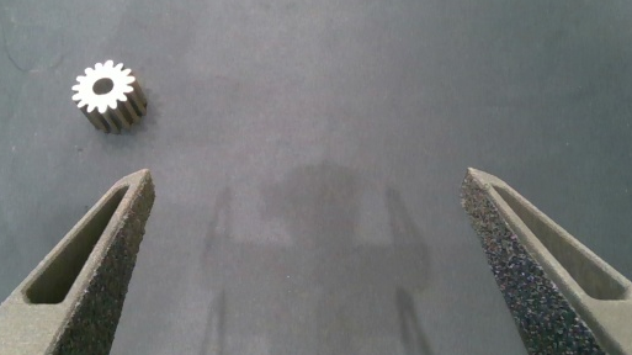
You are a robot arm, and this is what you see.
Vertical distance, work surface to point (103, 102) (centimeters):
2.5
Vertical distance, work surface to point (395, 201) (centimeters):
0.0
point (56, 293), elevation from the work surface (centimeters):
14.6
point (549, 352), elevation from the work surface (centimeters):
13.6
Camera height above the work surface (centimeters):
22.9
